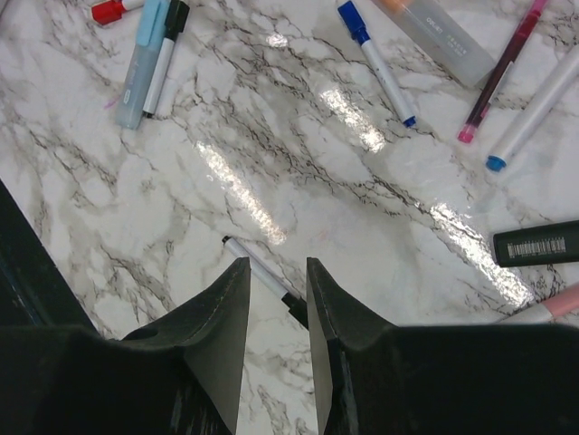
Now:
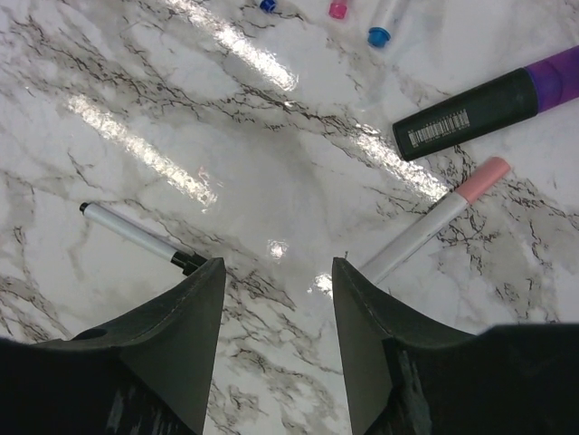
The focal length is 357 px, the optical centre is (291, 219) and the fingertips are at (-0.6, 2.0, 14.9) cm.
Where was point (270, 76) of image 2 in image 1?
[397, 174]
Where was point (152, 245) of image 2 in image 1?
[269, 282]
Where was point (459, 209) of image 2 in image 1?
[542, 320]
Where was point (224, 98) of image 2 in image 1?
[357, 182]
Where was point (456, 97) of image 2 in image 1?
[556, 225]
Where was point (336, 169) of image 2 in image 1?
[436, 259]
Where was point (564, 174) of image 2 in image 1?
out of view
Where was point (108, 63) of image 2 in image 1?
[274, 139]
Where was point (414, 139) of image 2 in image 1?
[512, 251]
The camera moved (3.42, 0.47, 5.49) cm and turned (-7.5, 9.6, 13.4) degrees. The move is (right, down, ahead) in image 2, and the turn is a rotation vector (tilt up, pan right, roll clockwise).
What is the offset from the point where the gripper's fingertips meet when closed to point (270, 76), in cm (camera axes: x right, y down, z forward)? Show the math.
Same point in image 1: (397, 174)
Lens distortion: small
With the camera's turn undone = (397, 174) rotated by (7.5, -9.6, -13.4) degrees = (318, 111)
Parallax in x = 318 - 270 = 48 px
Pixels from centre = 318 - 291 = 27 px
Depth = (focal length * move right - pixels from centre * move ahead) / parallax = (357 * 3.42 - 27 * 5.49) / 48 = (1220.94 - 148.23) / 48 = 1072.71 / 48 = 22.3 cm
Right of the camera = (x - centre x) * depth / focal length = (270 - 291) * 22.3 / 357 = -1.3 cm
Down from the camera = (y - centre y) * depth / focal length = (76 - 219) * 22.3 / 357 = -8.9 cm
From the fingertips = (right, down, depth) - fingertips = (-1.3, -8.9, 22.3) - (-0.6, 2.0, 14.9) = (-0.7, -10.9, 7.4) cm
If I closed now, would that point be between the fingertips? no
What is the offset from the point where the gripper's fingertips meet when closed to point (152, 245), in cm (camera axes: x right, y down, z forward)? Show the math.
Same point in image 1: (269, 282)
Lens distortion: small
With the camera's turn undone = (269, 282) rotated by (7.5, -9.6, -13.4) degrees = (219, 246)
Parallax in x = 219 - 152 = 67 px
Pixels from centre = 219 - 291 = -72 px
Depth = (focal length * move right - pixels from centre * move ahead) / parallax = (357 * 3.42 - (-72) * 5.49) / 67 = (1220.94 - (-395.28)) / 67 = 1616.22 / 67 = 24.1 cm
Right of the camera = (x - centre x) * depth / focal length = (152 - 291) * 24.1 / 357 = -9.4 cm
Down from the camera = (y - centre y) * depth / focal length = (245 - 219) * 24.1 / 357 = 1.8 cm
From the fingertips = (right, down, depth) - fingertips = (-9.4, 1.8, 24.1) - (-0.6, 2.0, 14.9) = (-8.8, -0.2, 9.2) cm
If I closed now, would that point be between the fingertips? no
